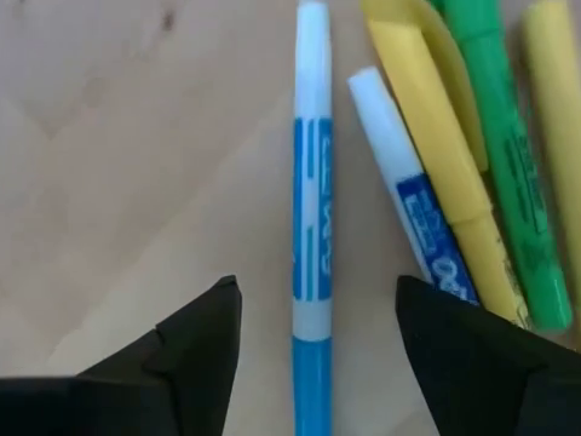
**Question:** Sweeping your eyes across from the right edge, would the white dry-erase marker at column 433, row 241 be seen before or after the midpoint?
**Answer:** before

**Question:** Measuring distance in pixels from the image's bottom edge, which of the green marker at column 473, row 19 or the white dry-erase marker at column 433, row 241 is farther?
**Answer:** the green marker

